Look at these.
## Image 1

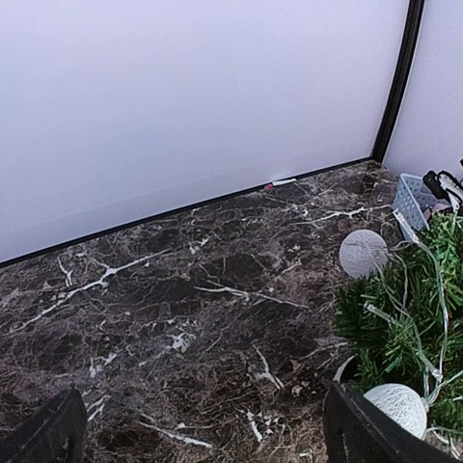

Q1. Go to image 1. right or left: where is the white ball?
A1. right

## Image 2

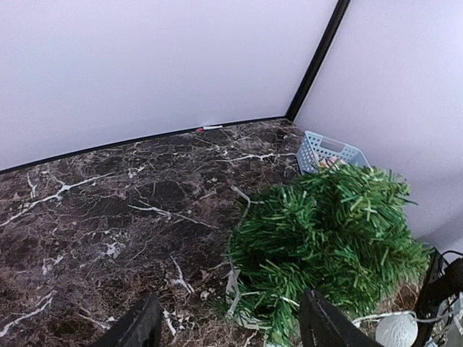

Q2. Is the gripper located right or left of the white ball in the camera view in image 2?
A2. left

